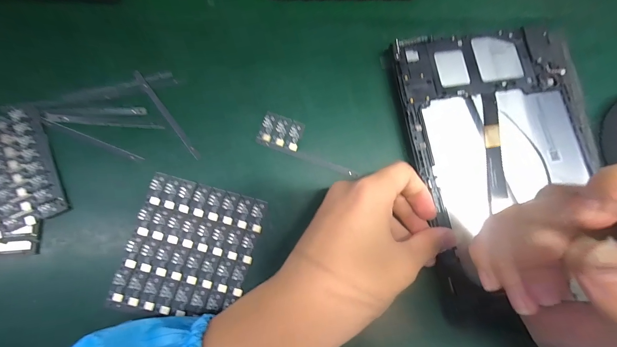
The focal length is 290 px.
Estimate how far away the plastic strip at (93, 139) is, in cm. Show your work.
Opposite edges: (42, 120), (141, 160)
True size ≈ 8.8 cm
Apparent size = sqrt((141 - 42)^2 + (160 - 120)^2) = 107 px
Depth = focal length * true size / apparent size = 290 * 8.8 / 107 = 23.9 cm
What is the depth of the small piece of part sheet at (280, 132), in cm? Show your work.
Opposite edges: (261, 123), (301, 137)
True size ≈ 3.7 cm
Apparent size = sqrt((301 - 261)^2 + (137 - 123)^2) = 42 px
Depth = focal length * true size / apparent size = 290 * 3.7 / 42 = 25.5 cm
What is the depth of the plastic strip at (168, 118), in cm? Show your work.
Opposite edges: (147, 77), (196, 159)
True size ≈ 8.1 cm
Apparent size = sqrt((196 - 147)^2 + (159 - 77)^2) = 96 px
Depth = focal length * true size / apparent size = 290 * 8.1 / 96 = 24.5 cm
